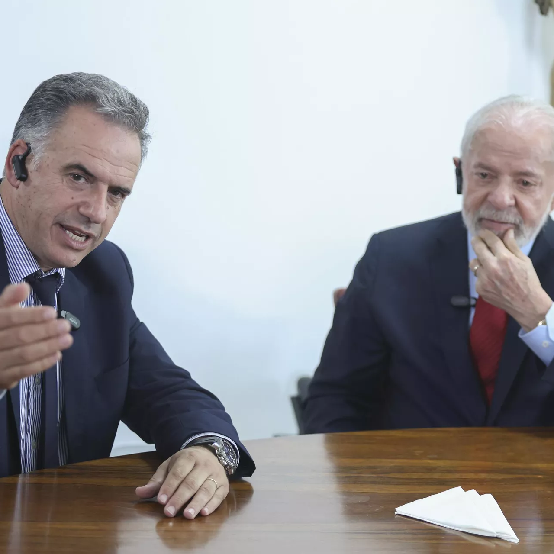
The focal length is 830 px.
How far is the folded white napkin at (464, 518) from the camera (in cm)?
130.4
